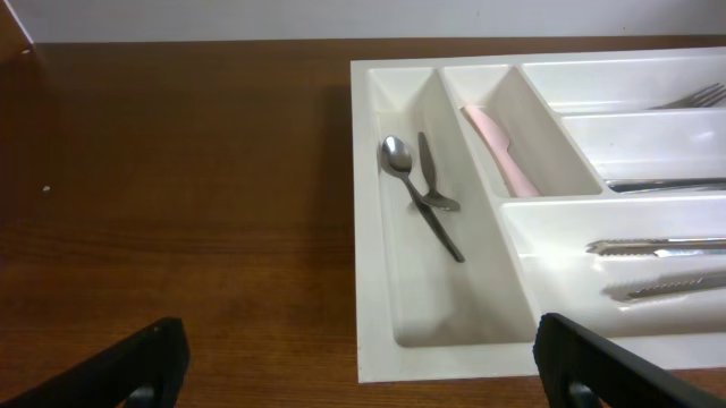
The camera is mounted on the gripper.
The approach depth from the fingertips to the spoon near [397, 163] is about 249 mm.
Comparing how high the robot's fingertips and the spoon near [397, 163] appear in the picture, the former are lower.
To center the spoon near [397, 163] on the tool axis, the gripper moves 30 mm to the right and 43 mm down.
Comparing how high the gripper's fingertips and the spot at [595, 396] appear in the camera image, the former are higher.
